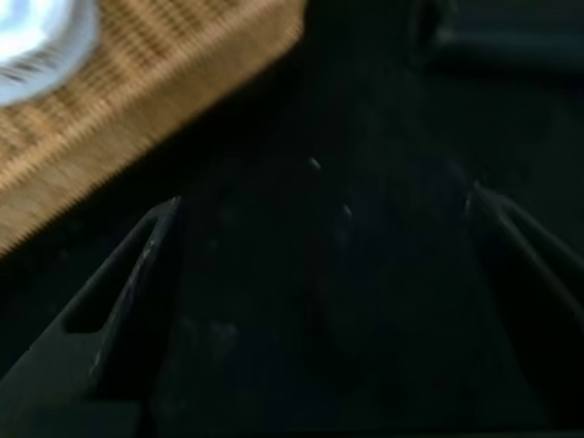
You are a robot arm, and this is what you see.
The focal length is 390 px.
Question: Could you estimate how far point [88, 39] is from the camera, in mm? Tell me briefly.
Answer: Point [88, 39] sits 232 millimetres from the camera.

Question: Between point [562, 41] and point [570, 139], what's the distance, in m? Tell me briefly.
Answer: Point [562, 41] and point [570, 139] are 0.070 metres apart.

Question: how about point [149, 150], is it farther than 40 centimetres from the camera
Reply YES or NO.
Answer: NO

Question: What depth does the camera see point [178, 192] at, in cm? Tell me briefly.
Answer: Point [178, 192] lies at roughly 23.8 centimetres from the camera.

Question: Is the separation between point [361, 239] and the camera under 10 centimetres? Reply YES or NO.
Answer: NO

